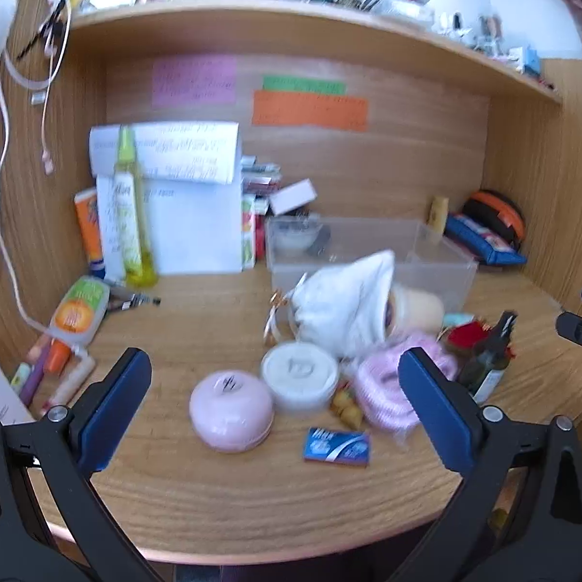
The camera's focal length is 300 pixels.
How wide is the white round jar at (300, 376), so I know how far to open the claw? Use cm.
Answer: about 6 cm
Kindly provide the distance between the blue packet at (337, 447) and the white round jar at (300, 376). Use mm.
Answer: about 64 mm
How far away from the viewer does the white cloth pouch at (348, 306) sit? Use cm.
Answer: about 26 cm
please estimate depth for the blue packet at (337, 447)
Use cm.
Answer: about 18 cm
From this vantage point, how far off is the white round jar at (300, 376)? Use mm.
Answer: about 223 mm
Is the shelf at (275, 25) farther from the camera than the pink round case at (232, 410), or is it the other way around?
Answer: the shelf
